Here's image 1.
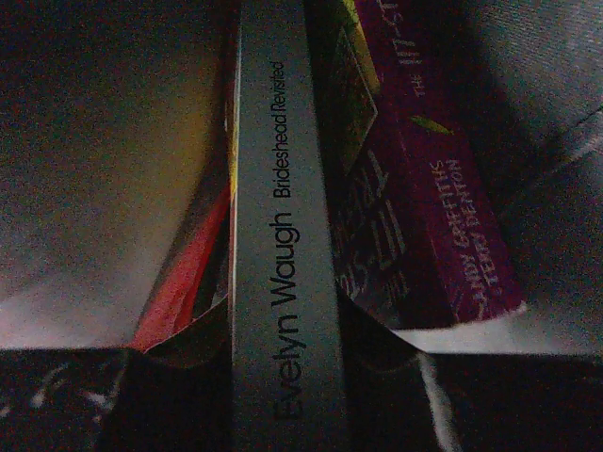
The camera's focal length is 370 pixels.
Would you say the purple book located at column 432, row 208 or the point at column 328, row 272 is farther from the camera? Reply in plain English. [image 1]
From the camera's viewpoint, the farther of the purple book located at column 432, row 208 and the point at column 328, row 272 is the purple book located at column 432, row 208.
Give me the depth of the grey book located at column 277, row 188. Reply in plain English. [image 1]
Along the camera's viewing axis, the grey book located at column 277, row 188 is 86 mm out.
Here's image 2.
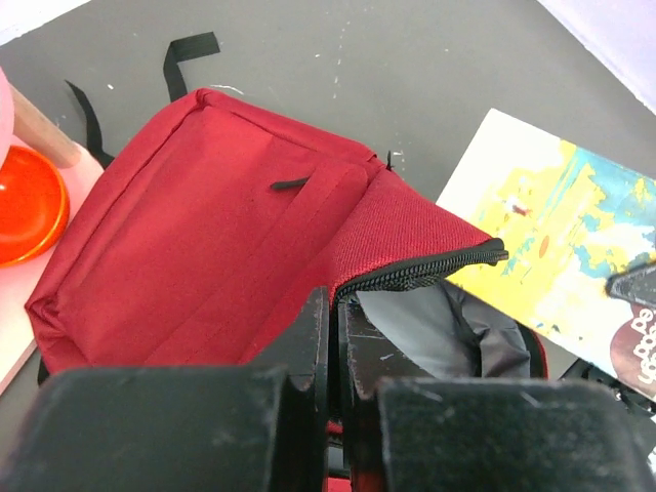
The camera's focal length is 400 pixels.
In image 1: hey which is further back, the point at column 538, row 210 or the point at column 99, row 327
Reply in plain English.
From the camera's viewpoint, the farther of the point at column 538, row 210 and the point at column 99, row 327 is the point at column 99, row 327.
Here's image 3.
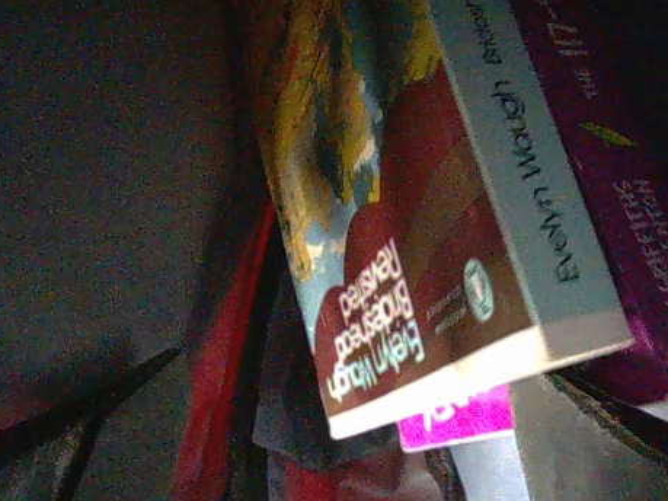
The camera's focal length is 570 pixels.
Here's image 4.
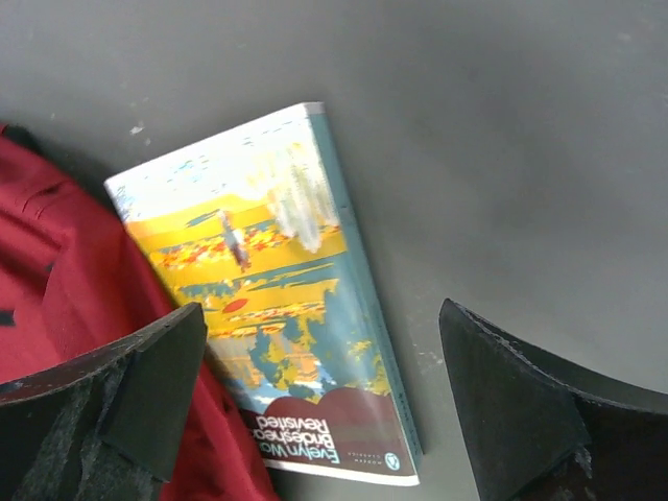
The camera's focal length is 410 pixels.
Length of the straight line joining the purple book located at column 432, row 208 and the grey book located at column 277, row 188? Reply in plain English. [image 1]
In the real scene, the purple book located at column 432, row 208 and the grey book located at column 277, row 188 are separated by 45 mm, point to point.
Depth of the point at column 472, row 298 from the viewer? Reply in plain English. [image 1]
The camera is separated from the point at column 472, row 298 by 95 mm.
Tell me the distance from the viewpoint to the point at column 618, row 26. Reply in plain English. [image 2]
The distance from the camera to the point at column 618, row 26 comes out to 546 mm.
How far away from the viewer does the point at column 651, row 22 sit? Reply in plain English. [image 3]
From the lens, the point at column 651, row 22 is about 127 mm away.
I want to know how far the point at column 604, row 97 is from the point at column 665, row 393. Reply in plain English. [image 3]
The segment joining the point at column 604, row 97 and the point at column 665, row 393 has a length of 67 mm.
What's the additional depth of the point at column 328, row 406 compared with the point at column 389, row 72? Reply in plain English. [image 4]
Along the optical axis, the point at column 328, row 406 is offset behind the point at column 389, row 72 by 50 mm.
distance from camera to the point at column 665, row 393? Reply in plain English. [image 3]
From the lens, the point at column 665, row 393 is about 104 mm away.
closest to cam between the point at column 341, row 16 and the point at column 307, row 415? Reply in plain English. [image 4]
The point at column 341, row 16 and the point at column 307, row 415 differ in depth, and the closer of them is the point at column 341, row 16.
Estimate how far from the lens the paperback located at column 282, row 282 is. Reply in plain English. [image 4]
The estimated depth of the paperback located at column 282, row 282 from the camera is 199 mm.
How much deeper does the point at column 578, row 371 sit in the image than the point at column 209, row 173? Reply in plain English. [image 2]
The front-to-back separation from the point at column 209, row 173 back to the point at column 578, row 371 is 62 mm.
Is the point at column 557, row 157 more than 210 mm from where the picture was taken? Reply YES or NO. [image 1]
NO
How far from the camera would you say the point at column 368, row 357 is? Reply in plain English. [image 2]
The point at column 368, row 357 has a depth from the camera of 84 mm.
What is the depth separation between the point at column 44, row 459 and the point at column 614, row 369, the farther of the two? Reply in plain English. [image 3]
Measured from the camera, the point at column 614, row 369 sits behind the point at column 44, row 459 by 35 mm.
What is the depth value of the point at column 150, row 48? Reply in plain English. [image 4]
The picture puts the point at column 150, row 48 at a depth of 221 mm.
